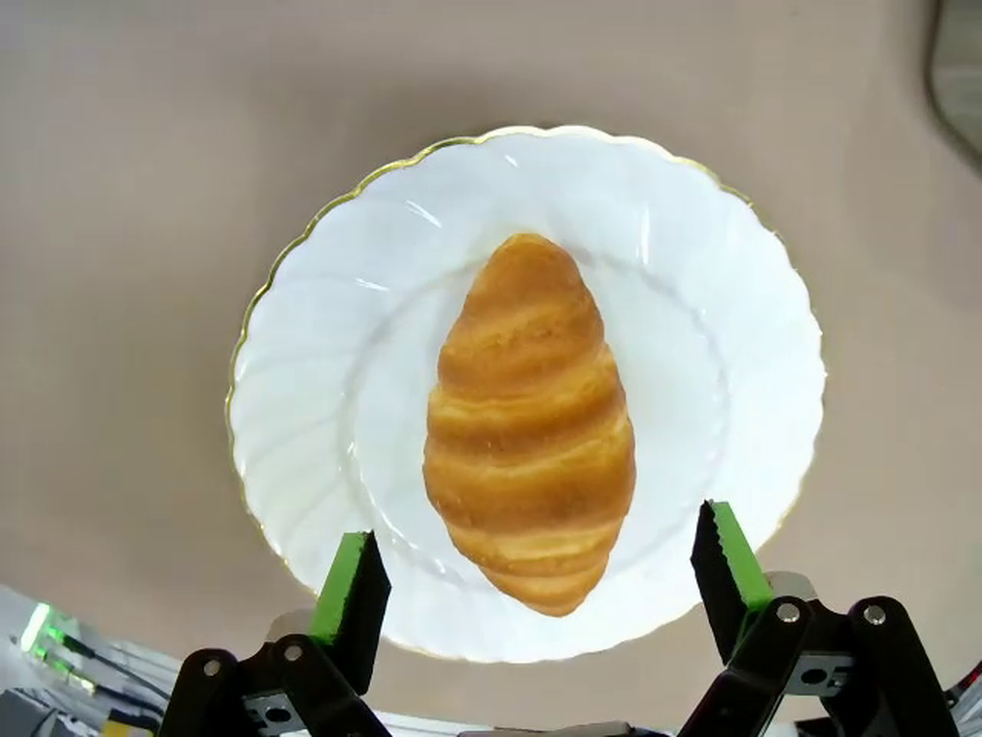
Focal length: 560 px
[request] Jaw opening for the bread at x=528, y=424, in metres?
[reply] about 0.065 m
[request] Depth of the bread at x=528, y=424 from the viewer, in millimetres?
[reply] about 158 mm
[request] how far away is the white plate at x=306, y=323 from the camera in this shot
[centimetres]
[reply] about 17.1 cm
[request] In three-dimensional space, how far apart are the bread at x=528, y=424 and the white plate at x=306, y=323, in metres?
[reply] about 0.077 m
